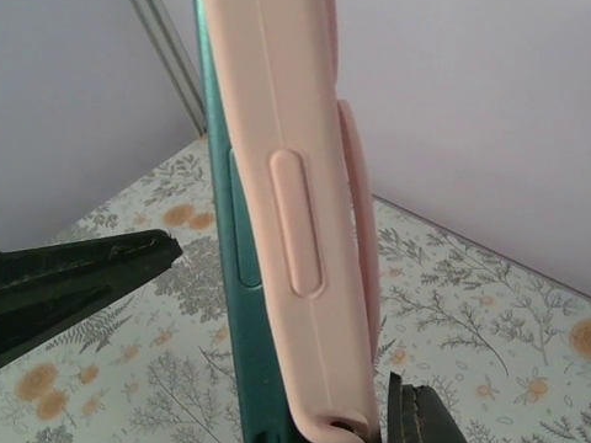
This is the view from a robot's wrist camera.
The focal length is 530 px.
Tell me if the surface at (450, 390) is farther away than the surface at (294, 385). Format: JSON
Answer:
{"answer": true}
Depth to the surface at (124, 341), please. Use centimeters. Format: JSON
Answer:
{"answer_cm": 56}
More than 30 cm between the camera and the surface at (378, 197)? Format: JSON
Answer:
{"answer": true}
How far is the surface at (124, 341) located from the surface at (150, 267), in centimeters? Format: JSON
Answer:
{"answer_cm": 46}
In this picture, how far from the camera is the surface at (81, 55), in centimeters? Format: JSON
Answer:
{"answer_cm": 72}
